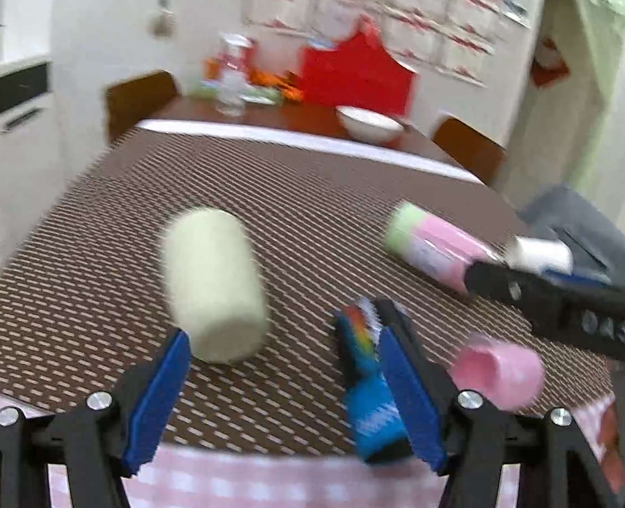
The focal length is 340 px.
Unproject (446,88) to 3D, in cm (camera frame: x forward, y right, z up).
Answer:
(132.4, 62.0, 73.8)

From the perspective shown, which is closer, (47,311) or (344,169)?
(47,311)

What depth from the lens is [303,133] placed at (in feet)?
2.555

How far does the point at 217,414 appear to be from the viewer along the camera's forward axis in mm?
213

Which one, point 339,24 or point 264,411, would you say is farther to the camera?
point 339,24

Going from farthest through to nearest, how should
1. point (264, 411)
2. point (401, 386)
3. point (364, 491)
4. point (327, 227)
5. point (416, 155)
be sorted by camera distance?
1. point (416, 155)
2. point (327, 227)
3. point (264, 411)
4. point (364, 491)
5. point (401, 386)

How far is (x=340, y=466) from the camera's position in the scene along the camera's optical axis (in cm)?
20.1

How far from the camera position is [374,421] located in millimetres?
180

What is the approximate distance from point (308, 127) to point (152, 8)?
2.948 feet

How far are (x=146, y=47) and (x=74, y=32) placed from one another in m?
0.370

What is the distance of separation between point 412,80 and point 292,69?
0.476 metres

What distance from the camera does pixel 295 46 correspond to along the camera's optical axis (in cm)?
116.8

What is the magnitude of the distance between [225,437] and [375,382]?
105 mm

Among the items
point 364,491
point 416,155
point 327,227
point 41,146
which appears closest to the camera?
point 364,491

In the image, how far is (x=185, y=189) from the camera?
45.7 centimetres

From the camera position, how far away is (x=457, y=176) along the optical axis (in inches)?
30.72

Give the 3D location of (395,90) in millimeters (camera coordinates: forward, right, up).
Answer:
(1123, 316, 595)

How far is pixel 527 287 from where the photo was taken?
0.115m

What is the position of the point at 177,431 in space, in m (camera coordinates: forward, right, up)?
(0.193, -0.087, -0.120)

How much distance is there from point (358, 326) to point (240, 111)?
0.788 m

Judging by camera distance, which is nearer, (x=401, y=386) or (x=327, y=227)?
(x=401, y=386)

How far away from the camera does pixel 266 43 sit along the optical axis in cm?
114.9

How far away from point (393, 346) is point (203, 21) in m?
1.398
